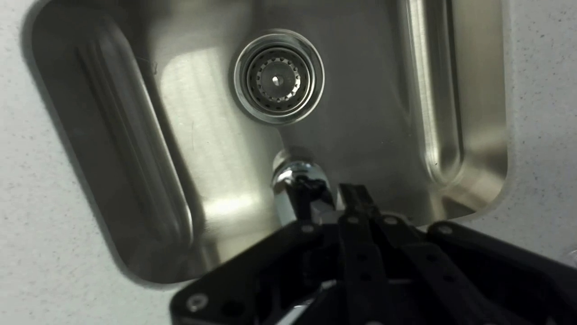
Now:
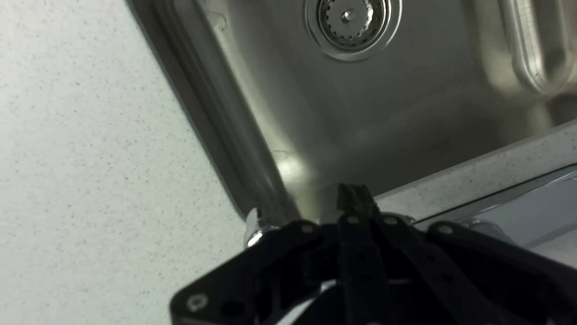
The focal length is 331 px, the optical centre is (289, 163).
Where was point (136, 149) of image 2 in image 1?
[18, 192]
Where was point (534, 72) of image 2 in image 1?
[434, 161]
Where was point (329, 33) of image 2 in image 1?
[257, 93]
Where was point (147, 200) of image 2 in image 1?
[24, 241]
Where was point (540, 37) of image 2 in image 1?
[439, 133]
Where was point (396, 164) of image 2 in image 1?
hidden
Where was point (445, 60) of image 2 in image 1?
[358, 136]
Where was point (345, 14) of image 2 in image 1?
[274, 79]
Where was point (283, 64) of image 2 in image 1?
[208, 115]
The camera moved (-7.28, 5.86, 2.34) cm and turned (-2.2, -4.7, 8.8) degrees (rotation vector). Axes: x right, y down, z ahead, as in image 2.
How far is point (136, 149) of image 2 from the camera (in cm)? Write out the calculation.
Match in image 1: (18, 192)
Lens distortion: small
Without the rotation = (18, 192) rotated by (2.2, 4.7, -8.8) degrees = (68, 214)
Disparity in x = 68 - 136 = -68 px
Pixels from centre = 68 - 289 = -221 px
Depth = (focal length × move right - pixels from centre × move ahead) / disparity = (331 × (-7.28) - (-221) × 2.34) / (-68) = (-2409.68 - (-517.14)) / (-68) = -1892.54 / (-68) = 27.8 cm
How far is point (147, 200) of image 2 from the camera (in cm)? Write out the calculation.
Match in image 1: (24, 241)
Lens distortion: small
Without the rotation = (24, 241) rotated by (2.2, 4.7, -8.8) degrees = (81, 259)
Disparity in x = 81 - 147 = -66 px
Pixels from centre = 81 - 289 = -208 px
Depth = (focal length × move right - pixels from centre × move ahead) / disparity = (331 × (-7.28) - (-208) × 2.34) / (-66) = (-2409.68 - (-486.72)) / (-66) = -1922.96 / (-66) = 29.1 cm
